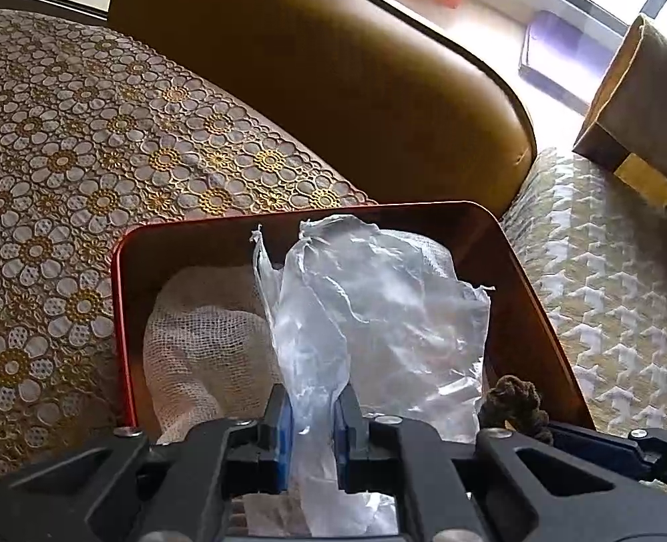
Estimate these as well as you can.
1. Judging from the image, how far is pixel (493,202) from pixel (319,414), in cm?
48.1 centimetres
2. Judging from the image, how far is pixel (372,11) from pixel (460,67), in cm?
12.1 centimetres
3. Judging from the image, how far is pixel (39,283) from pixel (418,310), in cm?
18.3 centimetres
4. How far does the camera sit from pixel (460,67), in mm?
530 millimetres
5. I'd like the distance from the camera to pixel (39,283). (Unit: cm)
21.9 centimetres
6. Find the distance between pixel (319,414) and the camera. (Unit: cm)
13.5 centimetres
